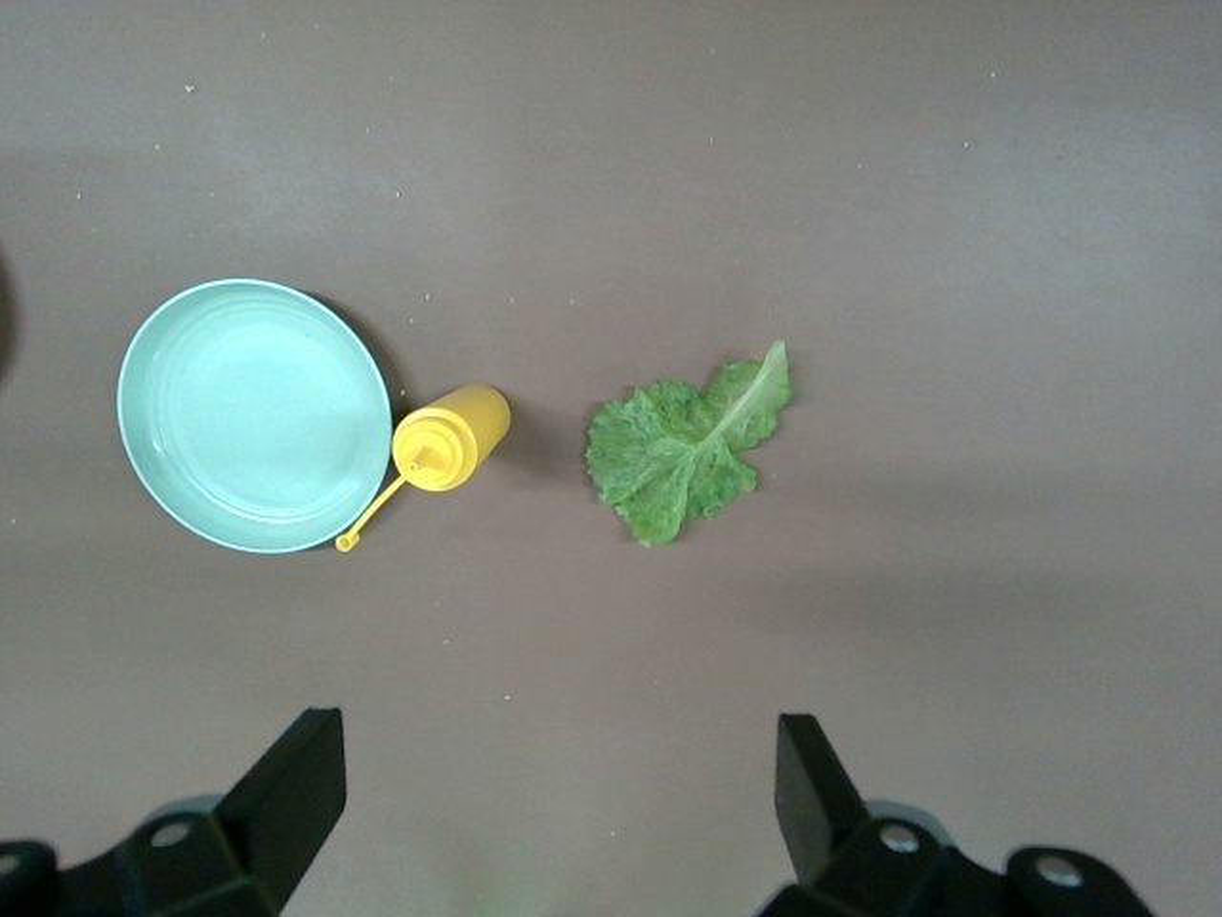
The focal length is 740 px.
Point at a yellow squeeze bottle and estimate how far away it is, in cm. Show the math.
Pixel: (443, 440)
Edges: (395, 429), (431, 490)
Apparent span = √((431 − 395)² + (490 − 429)²) = 71 px
True span ≈ 3.8 cm
Distance = focal length × true span / apparent span = 740 × 3.8 / 71 = 39.6 cm
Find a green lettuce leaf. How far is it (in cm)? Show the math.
Pixel: (663, 463)
Edges: (596, 483), (776, 424)
Apparent span = √((776 − 596)² + (483 − 424)²) = 189 px
True span ≈ 13.7 cm
Distance = focal length × true span / apparent span = 740 × 13.7 / 189 = 53.6 cm
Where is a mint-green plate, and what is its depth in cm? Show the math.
Pixel: (252, 396)
Edges: (153, 314), (355, 517)
Apparent span = √((355 − 153)² + (517 − 314)²) = 286 px
True span ≈ 19.8 cm
Distance = focal length × true span / apparent span = 740 × 19.8 / 286 = 51.2 cm
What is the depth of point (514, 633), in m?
0.58
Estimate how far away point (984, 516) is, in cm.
55.6
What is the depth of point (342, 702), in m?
0.60
